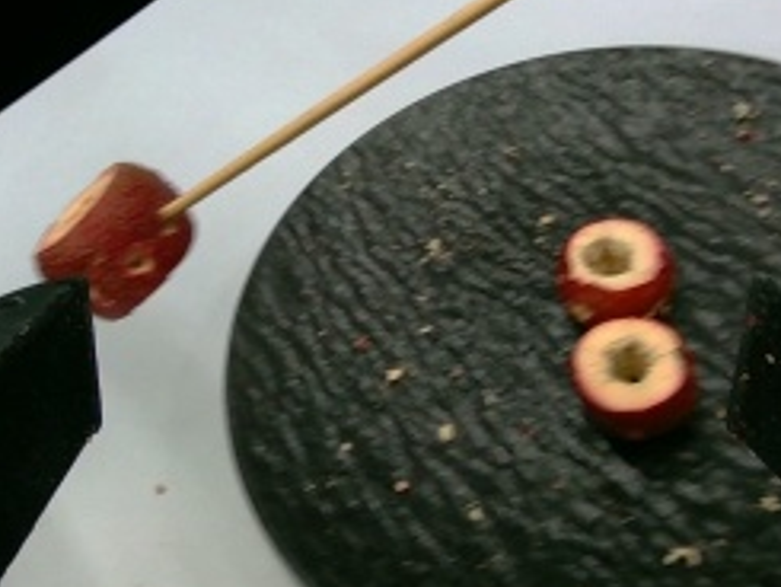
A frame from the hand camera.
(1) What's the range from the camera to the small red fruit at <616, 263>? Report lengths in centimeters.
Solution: 19.0 centimeters
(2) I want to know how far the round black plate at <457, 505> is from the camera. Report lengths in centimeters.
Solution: 17.5 centimeters
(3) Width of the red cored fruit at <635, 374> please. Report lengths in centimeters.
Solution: 2.7 centimeters
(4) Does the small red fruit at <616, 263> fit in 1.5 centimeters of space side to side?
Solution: No
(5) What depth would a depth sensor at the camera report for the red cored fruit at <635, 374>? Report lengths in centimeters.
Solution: 17.3 centimeters
